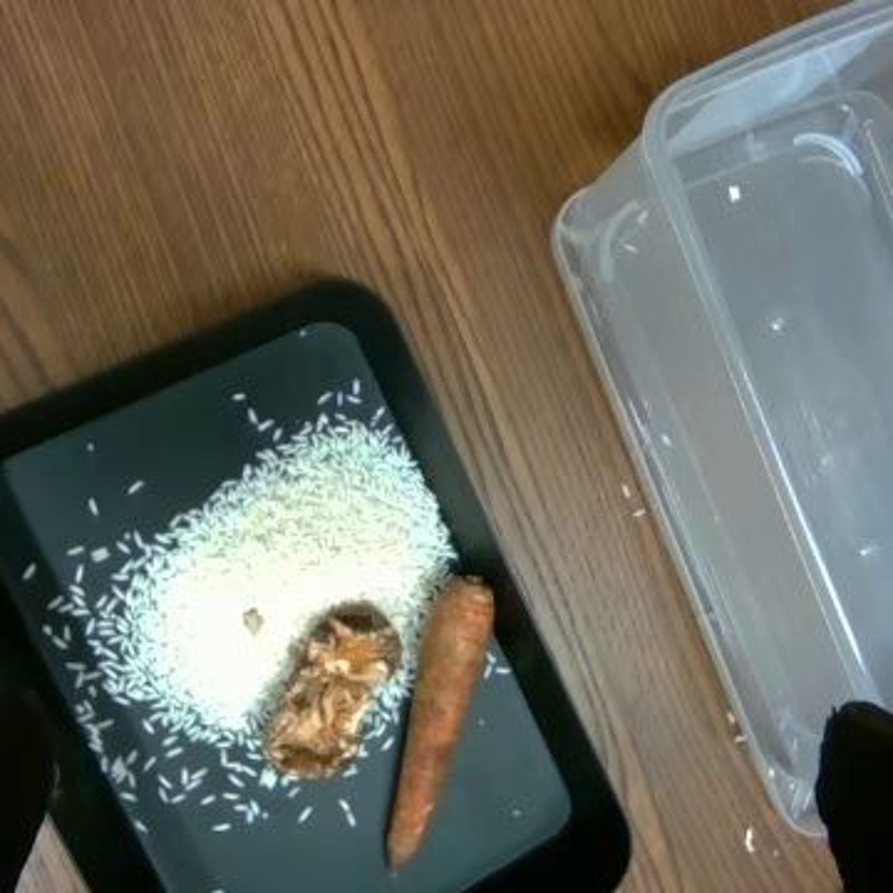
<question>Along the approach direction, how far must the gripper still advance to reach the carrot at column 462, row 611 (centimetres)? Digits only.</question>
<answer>19.3</answer>
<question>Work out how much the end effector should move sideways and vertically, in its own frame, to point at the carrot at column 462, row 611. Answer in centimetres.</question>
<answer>right: 0.9 / down: 12.9</answer>
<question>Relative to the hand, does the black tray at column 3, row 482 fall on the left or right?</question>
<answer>left</answer>
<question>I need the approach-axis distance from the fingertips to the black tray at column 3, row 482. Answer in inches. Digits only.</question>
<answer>7.9</answer>
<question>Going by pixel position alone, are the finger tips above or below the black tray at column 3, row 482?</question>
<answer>below</answer>
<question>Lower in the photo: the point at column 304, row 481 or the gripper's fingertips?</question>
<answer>the gripper's fingertips</answer>
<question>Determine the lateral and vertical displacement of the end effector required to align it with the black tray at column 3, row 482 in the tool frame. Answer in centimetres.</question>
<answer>left: 16.8 / down: 7.5</answer>
